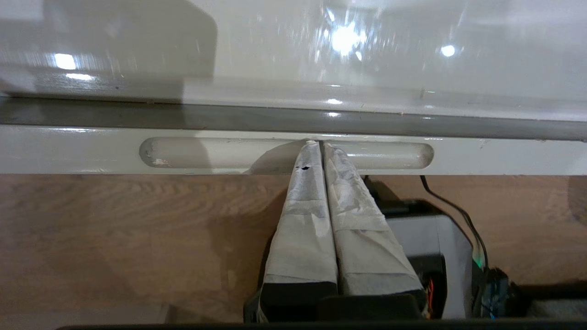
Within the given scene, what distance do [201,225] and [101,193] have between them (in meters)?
0.233

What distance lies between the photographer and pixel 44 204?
681mm

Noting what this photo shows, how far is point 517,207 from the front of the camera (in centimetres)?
87.5

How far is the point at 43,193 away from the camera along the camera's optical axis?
26.54 inches

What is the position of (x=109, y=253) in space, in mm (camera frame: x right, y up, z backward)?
(-442, -205, -731)

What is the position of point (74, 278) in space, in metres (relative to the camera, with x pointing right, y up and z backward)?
(-0.534, -0.270, -0.740)

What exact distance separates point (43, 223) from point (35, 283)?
166mm

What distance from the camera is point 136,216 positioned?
0.715m

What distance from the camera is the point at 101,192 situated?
27.09 inches

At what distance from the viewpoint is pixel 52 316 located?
0.762 meters

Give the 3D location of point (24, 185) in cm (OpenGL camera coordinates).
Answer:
(-58.5, -3.6, -66.2)

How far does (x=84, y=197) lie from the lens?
0.687 meters

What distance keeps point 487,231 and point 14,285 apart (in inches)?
49.26

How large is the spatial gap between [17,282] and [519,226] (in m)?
1.353

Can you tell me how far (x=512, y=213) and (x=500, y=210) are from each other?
0.047 m

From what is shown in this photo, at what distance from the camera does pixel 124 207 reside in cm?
70.6

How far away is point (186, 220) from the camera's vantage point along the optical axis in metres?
0.737

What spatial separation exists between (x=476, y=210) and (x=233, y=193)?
0.680m
